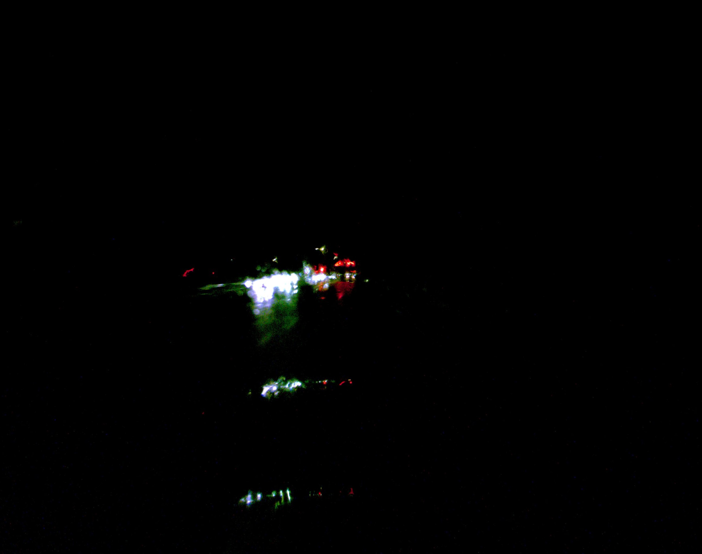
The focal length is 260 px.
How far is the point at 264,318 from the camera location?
9489 millimetres

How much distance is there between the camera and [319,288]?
56.3 metres

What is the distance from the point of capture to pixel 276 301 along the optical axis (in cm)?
1570

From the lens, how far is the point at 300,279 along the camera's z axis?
55795mm

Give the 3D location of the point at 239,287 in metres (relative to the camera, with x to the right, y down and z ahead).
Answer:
(-16.33, 1.62, 36.91)

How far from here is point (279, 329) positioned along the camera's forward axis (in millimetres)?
7574

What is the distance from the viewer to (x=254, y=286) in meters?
37.0

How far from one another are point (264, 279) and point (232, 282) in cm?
926

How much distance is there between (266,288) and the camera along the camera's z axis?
3741 cm

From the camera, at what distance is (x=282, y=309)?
1197cm

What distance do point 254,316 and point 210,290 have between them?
22.6 meters

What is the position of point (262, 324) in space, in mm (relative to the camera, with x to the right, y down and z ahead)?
(-2930, 1515, 8198)

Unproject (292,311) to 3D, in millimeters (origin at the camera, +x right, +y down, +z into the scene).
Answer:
(-2780, 1540, 11441)

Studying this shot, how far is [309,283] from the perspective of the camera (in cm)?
5604
